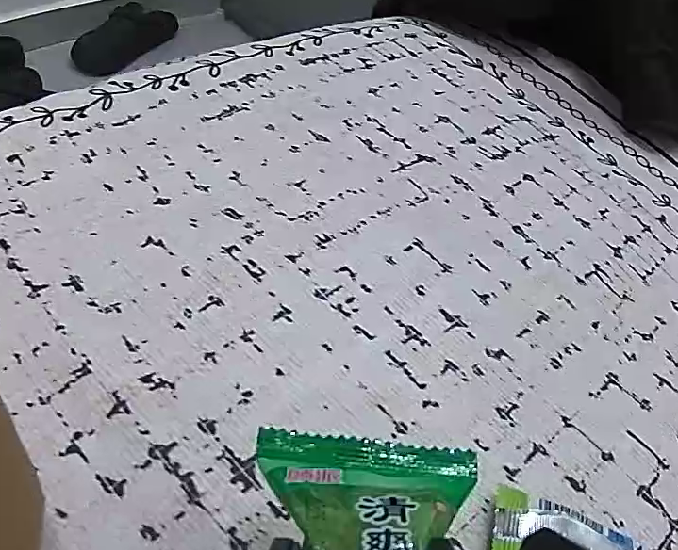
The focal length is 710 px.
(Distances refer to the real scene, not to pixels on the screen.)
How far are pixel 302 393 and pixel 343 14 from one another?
1.200 meters

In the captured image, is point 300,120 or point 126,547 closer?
point 126,547

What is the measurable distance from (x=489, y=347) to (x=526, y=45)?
12.64 inches

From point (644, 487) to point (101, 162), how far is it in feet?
0.941

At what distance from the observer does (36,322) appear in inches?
9.94

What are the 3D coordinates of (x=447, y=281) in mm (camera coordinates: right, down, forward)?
(49, 2, 319)

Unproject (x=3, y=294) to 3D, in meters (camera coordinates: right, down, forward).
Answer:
(-0.134, 0.004, 0.258)

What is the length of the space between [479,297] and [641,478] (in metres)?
0.109

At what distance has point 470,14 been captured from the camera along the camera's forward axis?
1.671 feet

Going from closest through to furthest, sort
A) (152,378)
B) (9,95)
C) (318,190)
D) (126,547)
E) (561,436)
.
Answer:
1. (126,547)
2. (152,378)
3. (561,436)
4. (318,190)
5. (9,95)

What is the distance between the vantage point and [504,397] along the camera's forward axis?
278 millimetres

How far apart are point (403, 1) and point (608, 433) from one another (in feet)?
1.305

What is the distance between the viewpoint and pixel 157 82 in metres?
0.378

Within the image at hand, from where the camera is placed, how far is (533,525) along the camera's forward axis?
22.6 cm

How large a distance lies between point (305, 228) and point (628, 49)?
288 mm

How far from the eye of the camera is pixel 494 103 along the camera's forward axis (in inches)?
17.71

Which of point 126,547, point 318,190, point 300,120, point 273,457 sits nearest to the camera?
point 273,457

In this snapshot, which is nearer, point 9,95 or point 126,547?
point 126,547

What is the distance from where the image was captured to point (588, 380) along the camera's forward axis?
29.5 cm

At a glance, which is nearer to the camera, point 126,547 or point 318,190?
point 126,547

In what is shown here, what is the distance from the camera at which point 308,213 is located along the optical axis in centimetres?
33.3

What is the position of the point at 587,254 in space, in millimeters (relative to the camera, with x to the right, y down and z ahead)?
(132, -13, 359)

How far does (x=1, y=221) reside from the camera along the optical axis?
28.1cm
